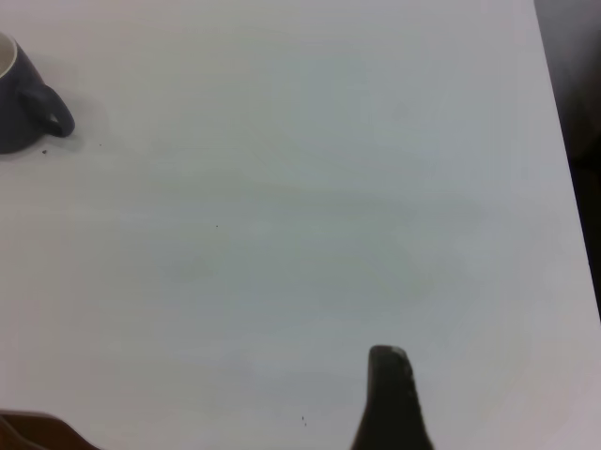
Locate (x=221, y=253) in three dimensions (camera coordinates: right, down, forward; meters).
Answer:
(-0.067, 0.021, 0.513)

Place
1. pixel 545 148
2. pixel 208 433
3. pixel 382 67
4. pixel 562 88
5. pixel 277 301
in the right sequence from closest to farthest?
pixel 208 433, pixel 277 301, pixel 545 148, pixel 382 67, pixel 562 88

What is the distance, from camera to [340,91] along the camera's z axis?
24.08 inches

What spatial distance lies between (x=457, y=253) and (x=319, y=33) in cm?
30.3

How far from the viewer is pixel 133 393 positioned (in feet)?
1.482

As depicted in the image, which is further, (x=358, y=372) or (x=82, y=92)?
(x=82, y=92)

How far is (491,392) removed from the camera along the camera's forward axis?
46.2 centimetres

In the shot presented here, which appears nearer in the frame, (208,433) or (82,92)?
(208,433)

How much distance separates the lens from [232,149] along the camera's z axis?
56.9cm

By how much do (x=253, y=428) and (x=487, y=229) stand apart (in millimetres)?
278

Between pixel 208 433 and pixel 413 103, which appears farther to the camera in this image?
pixel 413 103

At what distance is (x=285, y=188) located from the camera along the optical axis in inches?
21.64

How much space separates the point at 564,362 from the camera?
476 millimetres

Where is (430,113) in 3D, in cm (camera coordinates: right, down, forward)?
(14.1, -12.2, 60.1)

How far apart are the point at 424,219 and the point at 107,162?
12.19 inches

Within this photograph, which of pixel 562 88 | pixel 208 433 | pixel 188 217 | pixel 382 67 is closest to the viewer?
pixel 208 433

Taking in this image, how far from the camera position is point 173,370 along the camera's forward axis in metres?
0.461

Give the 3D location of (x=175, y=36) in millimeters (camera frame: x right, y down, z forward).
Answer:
(-134, -217, 642)

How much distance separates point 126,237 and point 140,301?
65 millimetres

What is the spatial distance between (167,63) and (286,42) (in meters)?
0.134

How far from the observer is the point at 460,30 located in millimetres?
662

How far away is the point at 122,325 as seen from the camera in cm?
47.8

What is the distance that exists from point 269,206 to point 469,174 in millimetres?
200
